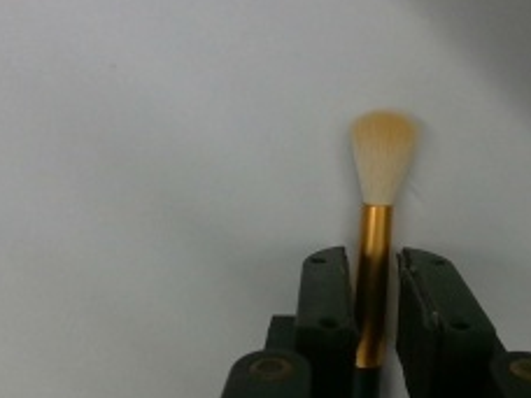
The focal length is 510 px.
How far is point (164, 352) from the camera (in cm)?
11.7
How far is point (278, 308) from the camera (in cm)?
11.3
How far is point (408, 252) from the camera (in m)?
0.096
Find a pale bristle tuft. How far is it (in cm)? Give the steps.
Position in the image: (383, 129)
Edges: (384, 112), (384, 203)
Apparent span = 203 - 112 = 91 px
Physical span ~ 1.8 cm
Depth = focal length * physical span / apparent span = 510 * 1.8 / 91 = 10.1 cm
